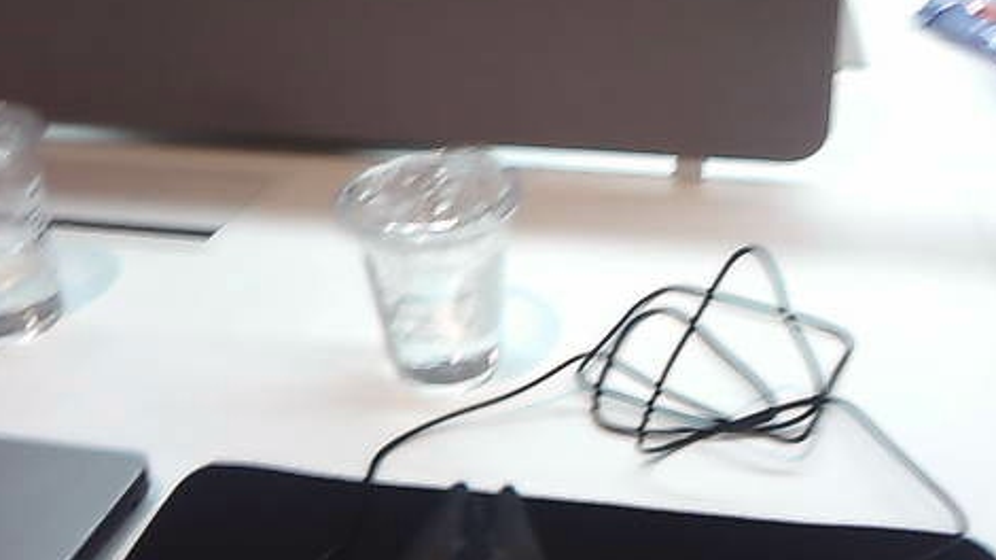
Q: lateral offset of the cup from the end effector's fingertips. (in millimetres) Answer in JSON. Count left as positive. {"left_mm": 67}
Suppose you drive the end effector forward by 100 mm. Would you still come up short of the cup? Answer in JSON. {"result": true}
